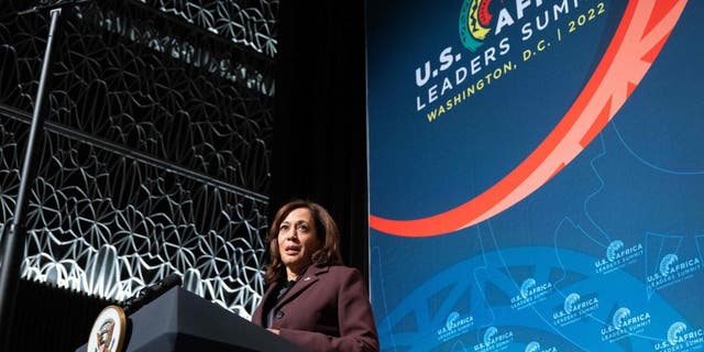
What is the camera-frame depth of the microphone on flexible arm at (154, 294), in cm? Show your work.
Edge pixels: (123, 308), (181, 276)
Real span parallel to the image plane ≈ 19.1 cm
Apparent span = √((181 − 123)² + (308 − 276)²) = 66 px
Focal length ≈ 1450 px
Depth = focal length × real span ÷ apparent span = 1450 × 19.1 ÷ 66 = 419.6 cm
